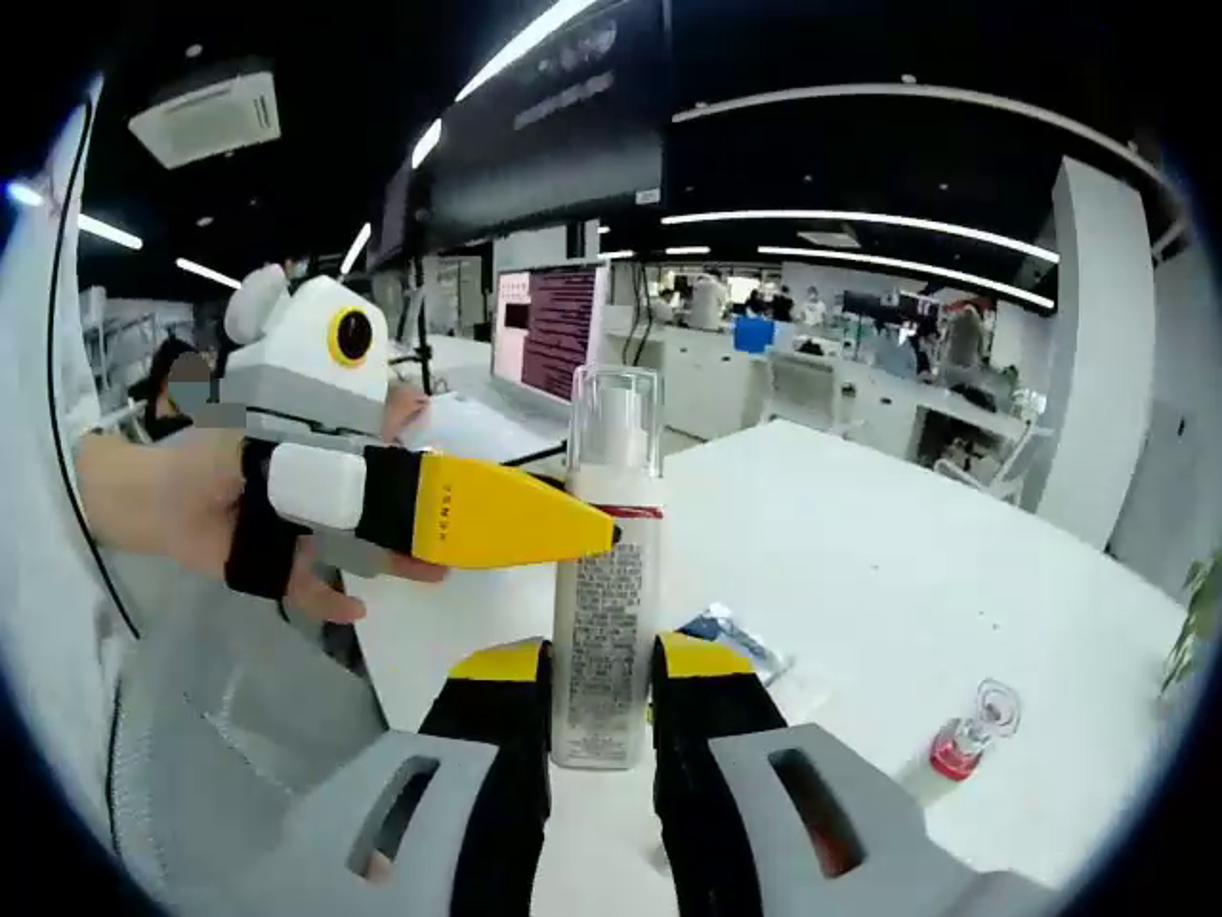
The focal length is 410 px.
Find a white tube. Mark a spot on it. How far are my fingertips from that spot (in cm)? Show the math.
Where the fingertips would meet: at (636, 626), depth: about 12.8 cm
White tube: at (604, 631), depth: about 9.9 cm
Forward = object depth - fingertip depth = 9.9 - 12.8 = -2.9 cm
Right of the fingertips: about -1.1 cm
Down from the fingertips: about -1.1 cm
Straight-line distance = sqrt(forward^2 + right^2 + down^2) = sqrt((-2.9)^2 + (-1.1)^2 + (-1.1)^2) = 3.3 cm
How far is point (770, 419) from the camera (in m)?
2.136
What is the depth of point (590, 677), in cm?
9.5
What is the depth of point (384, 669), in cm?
31.9
